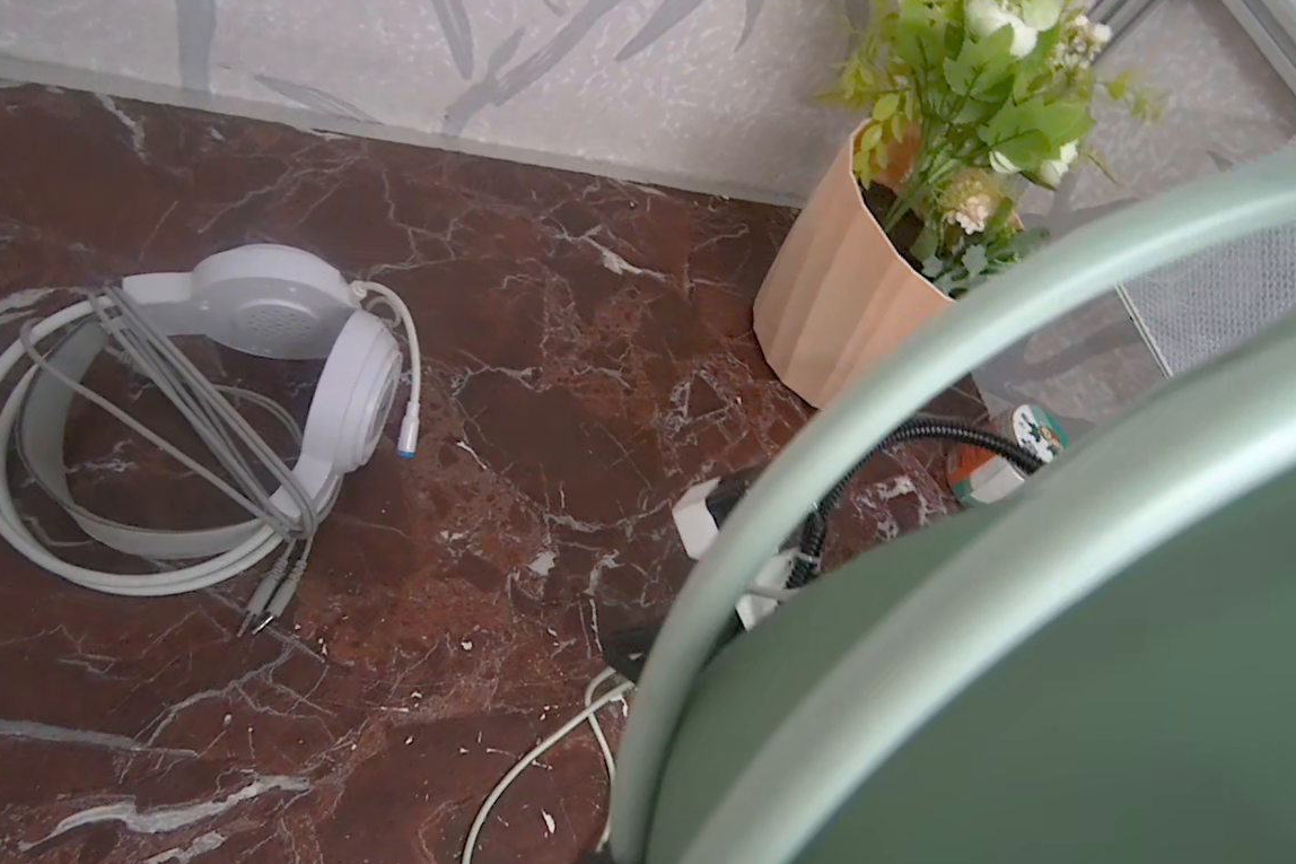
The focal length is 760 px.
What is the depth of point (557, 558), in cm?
54.8
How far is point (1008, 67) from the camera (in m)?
0.533
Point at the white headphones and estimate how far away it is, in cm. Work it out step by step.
Pixel: (264, 298)
Edge pixels: (130, 277), (264, 554)
Span in the image = sqrt((264 - 130)**2 + (554 - 277)**2) = 308 px
True span ~ 17.3 cm
Distance = focal length * true span / span in the image = 760 * 17.3 / 308 = 42.7 cm
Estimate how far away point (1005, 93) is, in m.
0.551
